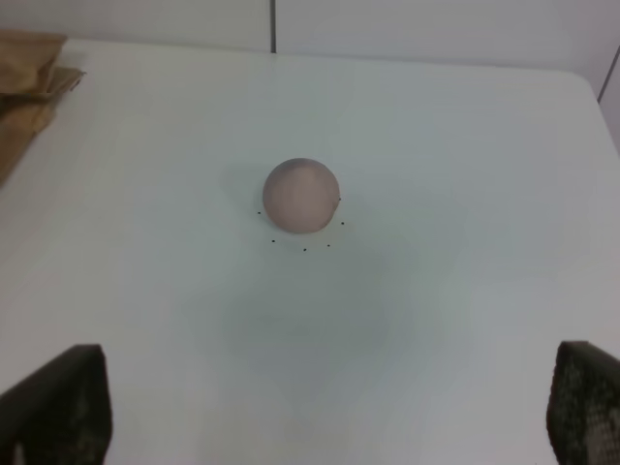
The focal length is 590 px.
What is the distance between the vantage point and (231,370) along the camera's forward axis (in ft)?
1.391

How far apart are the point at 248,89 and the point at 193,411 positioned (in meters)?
0.380

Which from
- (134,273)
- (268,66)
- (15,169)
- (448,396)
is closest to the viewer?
(448,396)

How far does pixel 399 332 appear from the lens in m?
0.447

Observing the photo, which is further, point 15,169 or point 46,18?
point 46,18

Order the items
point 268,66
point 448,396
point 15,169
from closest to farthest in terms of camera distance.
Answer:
1. point 448,396
2. point 15,169
3. point 268,66

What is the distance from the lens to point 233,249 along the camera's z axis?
50.1cm

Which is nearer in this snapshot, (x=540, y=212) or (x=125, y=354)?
(x=125, y=354)

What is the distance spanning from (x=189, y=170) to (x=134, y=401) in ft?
0.776

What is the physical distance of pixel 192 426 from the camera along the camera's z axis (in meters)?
0.396

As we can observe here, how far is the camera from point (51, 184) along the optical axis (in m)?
0.551

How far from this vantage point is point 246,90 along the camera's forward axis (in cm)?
65.7

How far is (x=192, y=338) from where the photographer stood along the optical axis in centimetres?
44.1

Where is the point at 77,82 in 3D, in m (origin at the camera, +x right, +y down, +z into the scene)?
(-0.258, -0.166, 0.657)

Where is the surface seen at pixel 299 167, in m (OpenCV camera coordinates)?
(-0.010, -0.054, 0.481)

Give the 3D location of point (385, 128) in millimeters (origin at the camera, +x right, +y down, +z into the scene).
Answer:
(76, -109, 615)

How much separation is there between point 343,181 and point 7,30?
1.331 feet

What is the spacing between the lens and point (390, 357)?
0.433 metres

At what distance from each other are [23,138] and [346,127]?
0.317 metres

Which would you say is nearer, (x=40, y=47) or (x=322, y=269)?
(x=322, y=269)

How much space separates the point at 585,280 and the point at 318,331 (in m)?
0.223

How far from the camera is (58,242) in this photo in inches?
19.81
